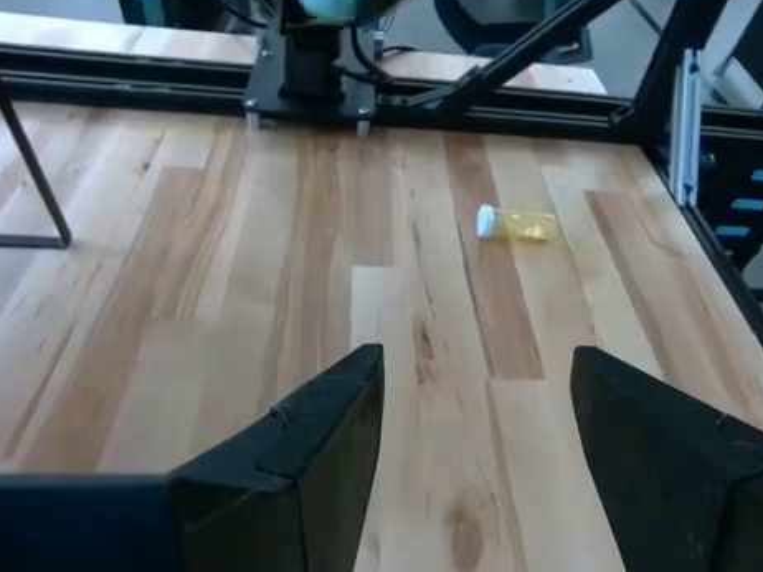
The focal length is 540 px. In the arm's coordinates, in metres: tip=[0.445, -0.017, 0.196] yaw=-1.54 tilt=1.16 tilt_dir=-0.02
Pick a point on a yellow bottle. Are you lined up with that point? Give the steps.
Yellow bottle: at (504, 224)
Going straight down, the gripper lands: below the image
Offset right in the image ≈ 0.065 m
Offset up in the image ≈ 0.288 m
Image right, in the arm's axes = (cos(yaw), sin(yaw)) = (cos(-1.54), sin(-1.54)) = (0.031, -1.000)
Image up, in the arm's axes = (-sin(yaw), cos(yaw)) = (1.000, 0.031)
Move = offset right × image right + offset up × image up = 0.065 × (0.031, -1.000) + 0.288 × (1.000, 0.031) = (0.290, -0.056) m
Target = tip + move = (0.445, -0.017) + (0.290, -0.056) = (0.735, -0.073) m
Distance to move = √(0.290² + (-0.056)²) = 0.295 m
Lined up (within 0.02 m)? 0.295 ≥ 0.02, so no
